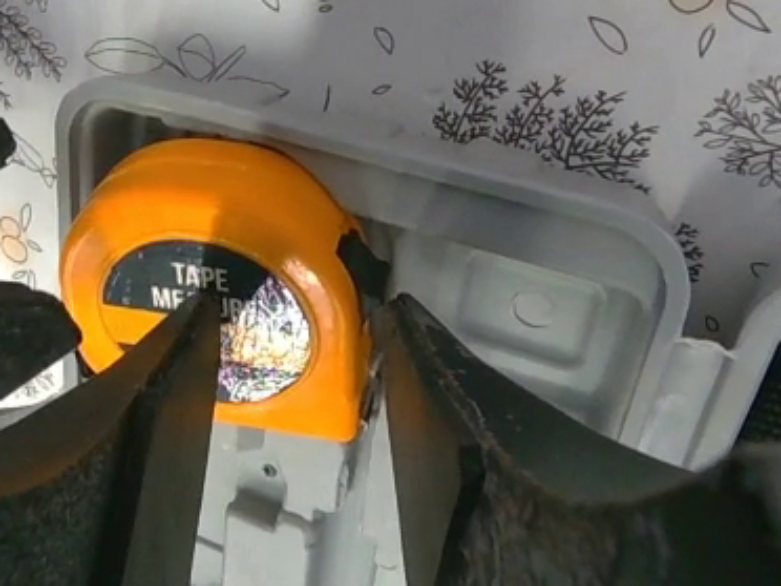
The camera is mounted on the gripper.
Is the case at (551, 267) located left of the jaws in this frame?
no

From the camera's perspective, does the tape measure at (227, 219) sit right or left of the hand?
left

